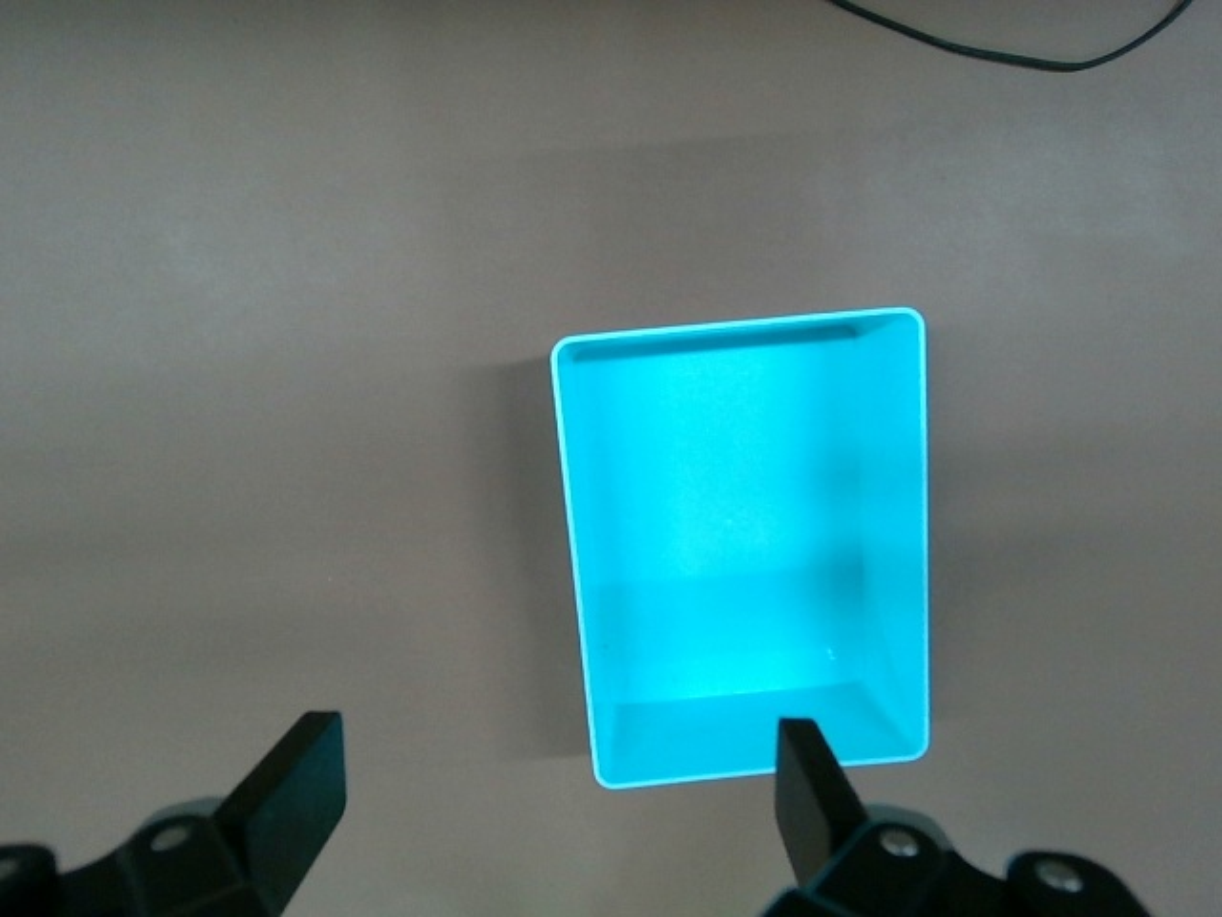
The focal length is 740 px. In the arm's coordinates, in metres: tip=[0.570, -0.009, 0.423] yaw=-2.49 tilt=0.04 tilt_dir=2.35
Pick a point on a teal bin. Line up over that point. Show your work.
Teal bin: pixel (745, 457)
Spot straight below the gripper: (593, 454)
Offset right in the image ≈ 0.120 m
Offset up in the image ≈ -0.005 m
Image right, in the arm's axes = (cos(yaw), sin(yaw)) = (cos(-2.49), sin(-2.49)) = (-0.795, -0.606)
Image up, in the arm's axes = (-sin(yaw), cos(yaw)) = (0.606, -0.795)
Move = offset right * image right + offset up * image up = 0.120 * (-0.795, -0.606) + (-0.005) * (0.606, -0.795) = (-0.098, -0.069) m
Goal = tip + move = (0.570, -0.009) + (-0.098, -0.069) = (0.472, -0.078) m
Distance to move = sqrt((-0.098)^2 + (-0.069)^2) = 0.120 m
Lined up before moving (within 0.02 m)? 0.120 >= 0.02, so no
